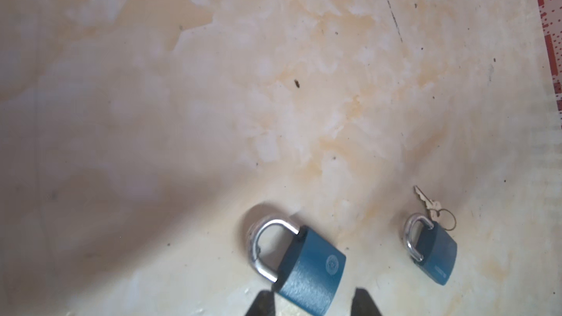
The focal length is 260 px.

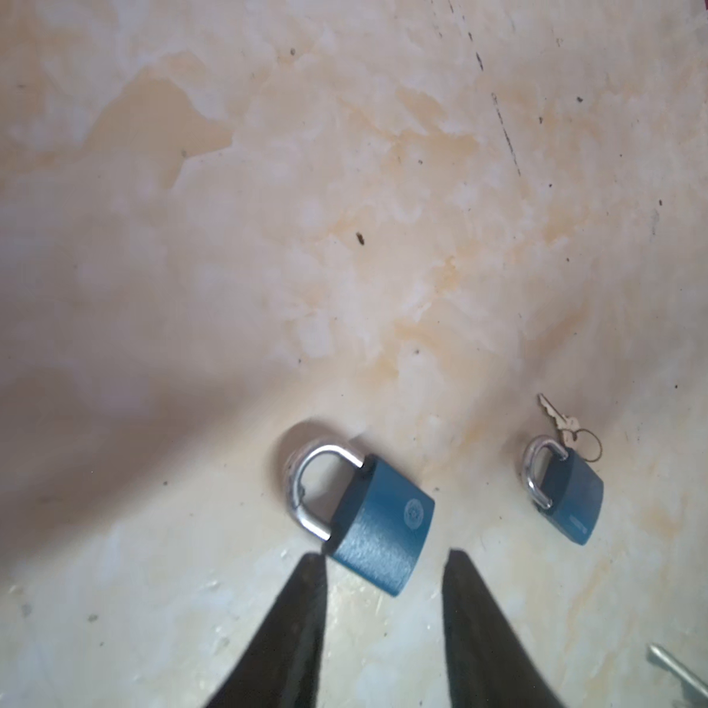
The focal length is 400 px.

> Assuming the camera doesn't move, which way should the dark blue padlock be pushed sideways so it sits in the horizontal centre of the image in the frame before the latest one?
left
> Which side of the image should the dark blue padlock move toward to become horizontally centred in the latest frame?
left
